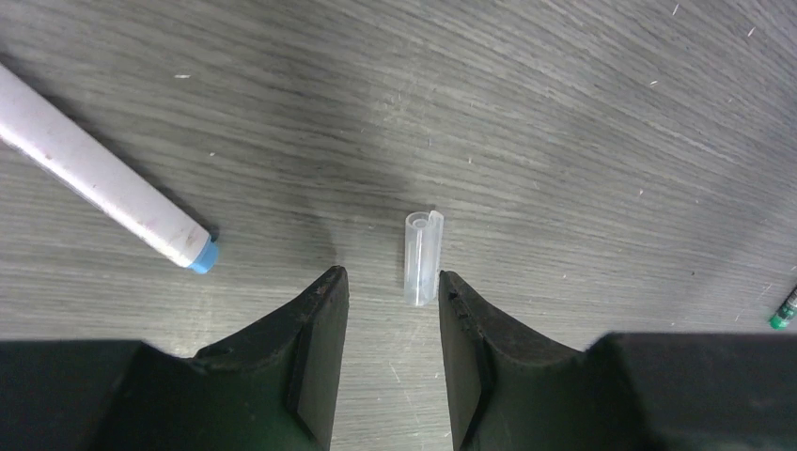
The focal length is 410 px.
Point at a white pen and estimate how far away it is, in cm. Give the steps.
Pixel: (95, 183)
Endpoints: (82, 195), (114, 155)
Span in pixels = sqrt((114 - 82)^2 + (195 - 155)^2) = 51 px
Actual span ≈ 1.3 cm
Depth = focal length * actual span / span in pixels = 410 * 1.3 / 51 = 10.5 cm
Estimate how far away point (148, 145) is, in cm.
10.8
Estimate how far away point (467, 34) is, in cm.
11.8
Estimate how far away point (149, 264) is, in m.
0.128
